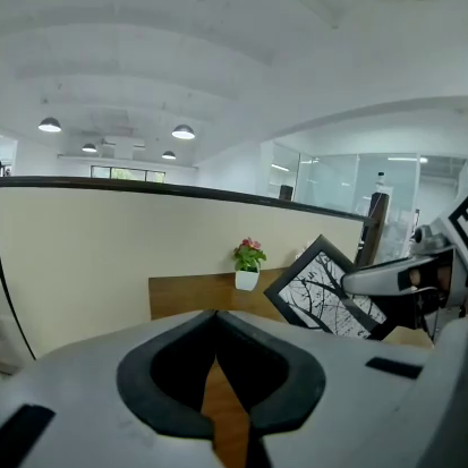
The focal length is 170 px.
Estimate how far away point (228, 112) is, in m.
3.912
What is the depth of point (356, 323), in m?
0.162
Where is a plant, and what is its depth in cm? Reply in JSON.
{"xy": [248, 254], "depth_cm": 48.3}
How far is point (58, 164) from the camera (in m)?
4.190
